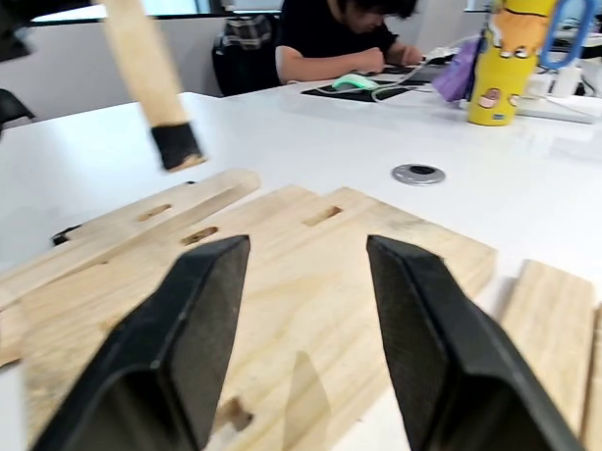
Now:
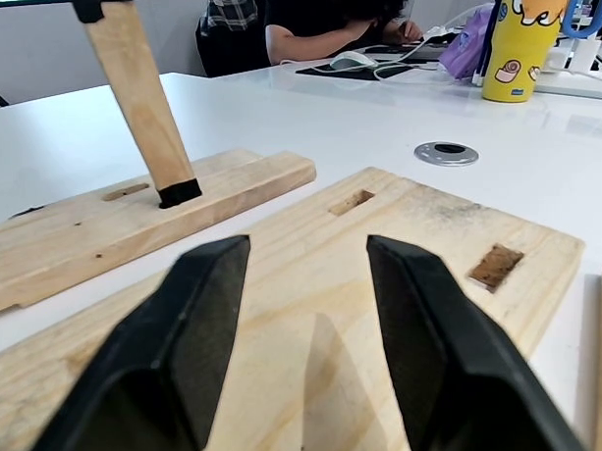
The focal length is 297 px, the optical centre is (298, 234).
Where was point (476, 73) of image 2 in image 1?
[463, 98]
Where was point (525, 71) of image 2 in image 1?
[505, 98]
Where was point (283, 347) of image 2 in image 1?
[253, 317]
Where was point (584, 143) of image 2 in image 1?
[548, 166]
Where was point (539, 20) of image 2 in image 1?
[516, 53]
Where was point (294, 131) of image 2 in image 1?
[290, 151]
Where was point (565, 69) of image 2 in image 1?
[547, 94]
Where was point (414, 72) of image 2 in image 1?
[411, 93]
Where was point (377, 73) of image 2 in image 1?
[375, 94]
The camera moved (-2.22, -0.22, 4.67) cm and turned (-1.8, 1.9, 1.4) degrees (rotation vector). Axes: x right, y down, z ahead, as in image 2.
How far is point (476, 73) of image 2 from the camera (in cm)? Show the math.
In image 1: (463, 98)
Lens distortion: small
With the camera's turn undone = (463, 98) rotated by (1.8, -1.9, -1.4) degrees = (449, 85)
Parallax in x = 449 - 476 = -27 px
Pixels from centre = 449 - 298 = 151 px
Depth = (focal length * move right - pixels from centre * move ahead) / parallax = (297 * (-2.22) - 151 * 4.67) / (-27) = (-659.34 - 705.17) / (-27) = -1364.51 / (-27) = 50.5 cm
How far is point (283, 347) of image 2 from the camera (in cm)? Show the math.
In image 1: (253, 317)
Lens distortion: small
With the camera's turn undone = (253, 317) rotated by (1.8, -1.9, -1.4) degrees = (245, 309)
Parallax in x = 245 - 283 = -38 px
Pixels from centre = 245 - 298 = -53 px
Depth = (focal length * move right - pixels from centre * move ahead) / parallax = (297 * (-2.22) - (-53) * 4.67) / (-38) = (-659.34 - (-247.51)) / (-38) = -411.83 / (-38) = 10.8 cm
